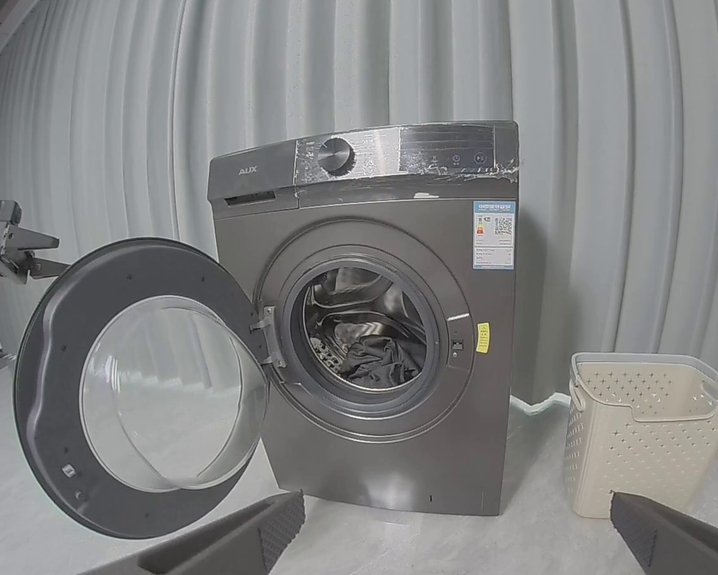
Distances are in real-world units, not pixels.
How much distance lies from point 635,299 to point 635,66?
2.640ft

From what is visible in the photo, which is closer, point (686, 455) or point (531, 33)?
point (686, 455)

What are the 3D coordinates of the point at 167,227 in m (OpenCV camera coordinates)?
(-0.837, -0.268, 1.389)

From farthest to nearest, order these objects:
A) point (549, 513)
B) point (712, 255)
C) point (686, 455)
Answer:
point (712, 255) > point (549, 513) > point (686, 455)

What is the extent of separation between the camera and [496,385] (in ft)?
1.78

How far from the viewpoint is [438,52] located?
92.8cm

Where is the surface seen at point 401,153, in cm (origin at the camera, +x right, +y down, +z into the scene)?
(6.1, -21.8, 51.9)

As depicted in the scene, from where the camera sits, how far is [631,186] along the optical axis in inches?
31.98

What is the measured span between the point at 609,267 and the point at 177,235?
5.422 feet

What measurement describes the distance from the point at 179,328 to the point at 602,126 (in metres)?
1.85

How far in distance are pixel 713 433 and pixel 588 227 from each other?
28.79 inches

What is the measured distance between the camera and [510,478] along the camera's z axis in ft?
2.42

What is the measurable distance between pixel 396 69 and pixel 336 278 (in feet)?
2.58

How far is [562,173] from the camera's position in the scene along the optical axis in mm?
886

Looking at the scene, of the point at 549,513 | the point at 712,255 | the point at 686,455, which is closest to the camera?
the point at 686,455

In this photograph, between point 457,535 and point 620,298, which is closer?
point 457,535

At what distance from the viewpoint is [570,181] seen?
89.8 cm

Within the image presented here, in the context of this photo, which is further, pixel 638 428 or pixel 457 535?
pixel 457 535

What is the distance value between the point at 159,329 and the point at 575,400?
1753 mm

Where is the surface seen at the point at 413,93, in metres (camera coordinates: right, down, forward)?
(0.144, -0.620, 0.971)

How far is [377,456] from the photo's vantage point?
67.6cm

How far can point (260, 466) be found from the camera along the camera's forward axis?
0.96 meters

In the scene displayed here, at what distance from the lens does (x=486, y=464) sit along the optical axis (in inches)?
23.11
